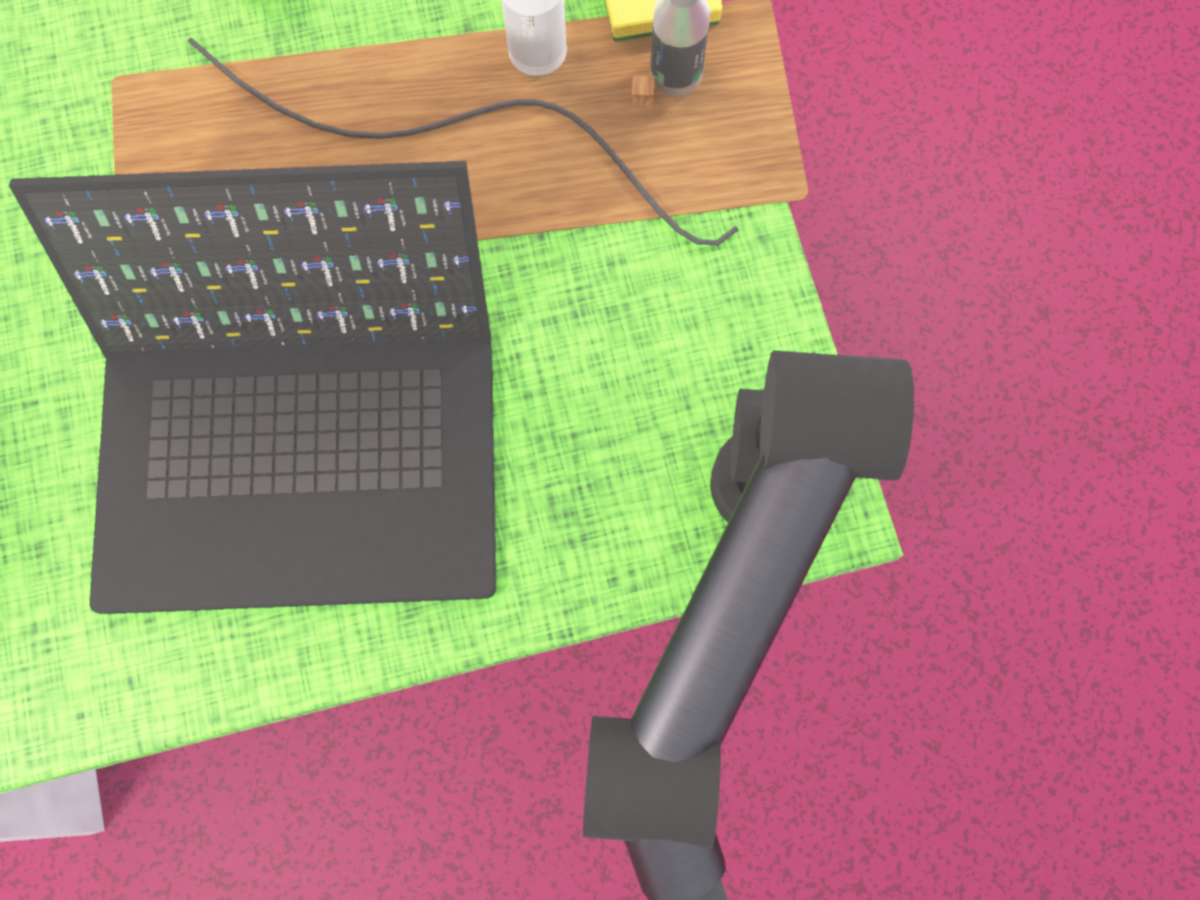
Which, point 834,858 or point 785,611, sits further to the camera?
point 834,858

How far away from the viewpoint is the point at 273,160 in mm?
1224

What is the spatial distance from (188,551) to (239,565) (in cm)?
4.8

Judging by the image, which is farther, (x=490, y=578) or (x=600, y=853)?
(x=600, y=853)

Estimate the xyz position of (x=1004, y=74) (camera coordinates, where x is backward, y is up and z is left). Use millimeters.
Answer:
(-1962, 584, -630)

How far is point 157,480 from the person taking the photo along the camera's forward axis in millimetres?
1130

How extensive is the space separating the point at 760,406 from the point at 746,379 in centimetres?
20.8

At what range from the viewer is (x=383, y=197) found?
1005 mm

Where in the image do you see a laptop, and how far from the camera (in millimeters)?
(282, 383), 1152 millimeters

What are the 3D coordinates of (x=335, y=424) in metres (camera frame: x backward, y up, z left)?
(-1.142, 0.023, 0.240)

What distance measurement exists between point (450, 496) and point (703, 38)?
480 millimetres

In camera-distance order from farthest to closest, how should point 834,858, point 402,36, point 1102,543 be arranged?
point 1102,543 → point 834,858 → point 402,36

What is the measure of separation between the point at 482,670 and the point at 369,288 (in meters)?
0.77

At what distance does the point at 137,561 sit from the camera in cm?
111.1

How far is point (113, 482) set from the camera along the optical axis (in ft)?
3.71

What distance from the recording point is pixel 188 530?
44.01 inches

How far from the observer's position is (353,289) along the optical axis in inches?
43.09

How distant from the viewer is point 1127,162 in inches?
75.63
